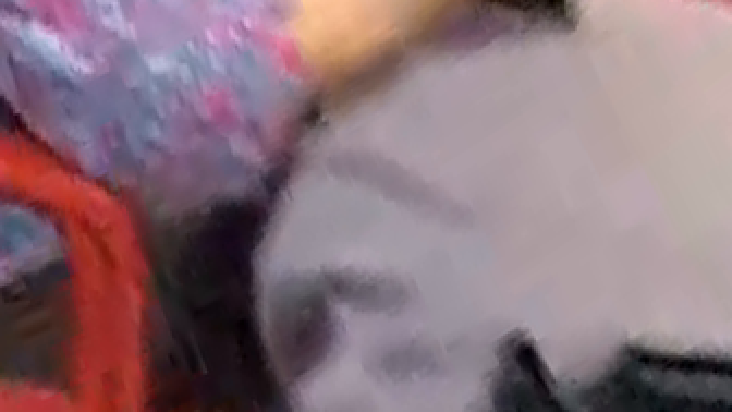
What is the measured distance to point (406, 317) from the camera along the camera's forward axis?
70.1 centimetres

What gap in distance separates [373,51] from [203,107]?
10.4 centimetres

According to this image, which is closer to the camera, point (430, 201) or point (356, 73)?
point (430, 201)

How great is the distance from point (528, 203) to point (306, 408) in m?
0.177

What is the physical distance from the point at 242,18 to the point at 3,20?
0.117 m

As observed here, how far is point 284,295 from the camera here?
0.793 meters

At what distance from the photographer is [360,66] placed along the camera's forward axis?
90.4cm

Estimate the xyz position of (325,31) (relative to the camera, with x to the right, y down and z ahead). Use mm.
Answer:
(-21, -90, 868)

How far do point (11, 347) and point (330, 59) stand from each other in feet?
0.952

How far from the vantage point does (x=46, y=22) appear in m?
0.788

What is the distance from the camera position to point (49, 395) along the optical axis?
105.5cm

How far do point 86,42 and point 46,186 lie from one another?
13.4cm

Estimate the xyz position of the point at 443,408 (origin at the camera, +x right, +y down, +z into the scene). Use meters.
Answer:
(0.032, 0.085, 0.715)

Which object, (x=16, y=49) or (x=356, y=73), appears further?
(x=356, y=73)

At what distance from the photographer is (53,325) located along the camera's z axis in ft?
3.306

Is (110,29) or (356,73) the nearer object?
(110,29)

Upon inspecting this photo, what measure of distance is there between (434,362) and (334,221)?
121 millimetres

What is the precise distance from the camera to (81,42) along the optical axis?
0.792 m

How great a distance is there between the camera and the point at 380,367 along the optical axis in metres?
0.704

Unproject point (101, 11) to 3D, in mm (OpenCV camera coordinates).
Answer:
(-124, -91, 780)

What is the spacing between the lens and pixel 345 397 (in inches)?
27.75
